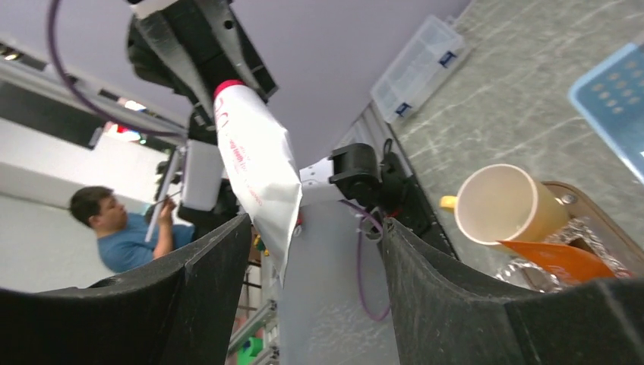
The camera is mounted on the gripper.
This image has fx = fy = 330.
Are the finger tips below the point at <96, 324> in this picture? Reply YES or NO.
NO
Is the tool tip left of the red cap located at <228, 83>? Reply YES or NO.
NO
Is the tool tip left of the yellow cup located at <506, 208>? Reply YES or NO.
YES
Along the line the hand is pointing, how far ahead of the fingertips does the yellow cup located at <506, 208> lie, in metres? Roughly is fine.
0.13
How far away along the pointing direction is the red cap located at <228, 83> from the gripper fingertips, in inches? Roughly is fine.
5
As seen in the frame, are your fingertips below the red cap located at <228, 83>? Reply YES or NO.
YES
